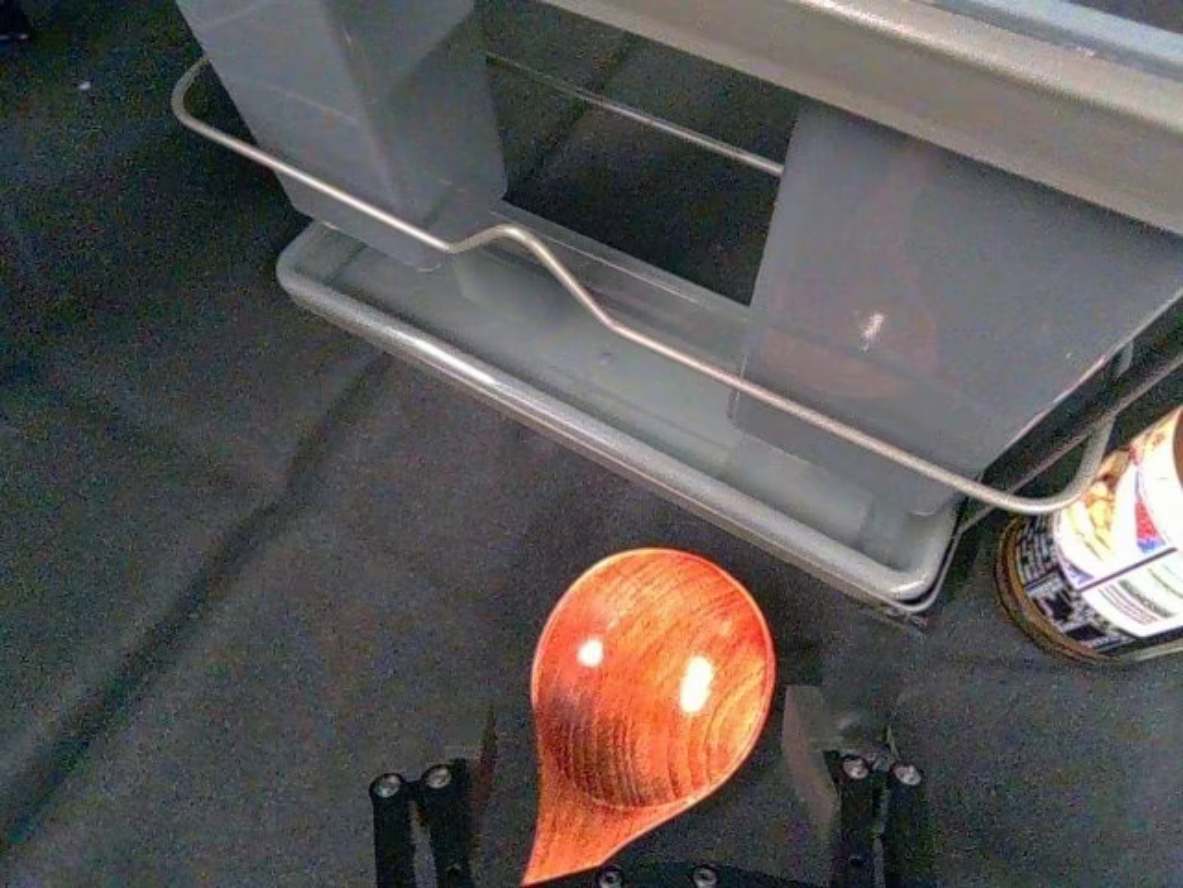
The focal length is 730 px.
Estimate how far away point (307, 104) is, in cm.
17.7
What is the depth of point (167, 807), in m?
0.203
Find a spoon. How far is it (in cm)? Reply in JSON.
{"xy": [655, 666], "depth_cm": 19.3}
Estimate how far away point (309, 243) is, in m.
0.254
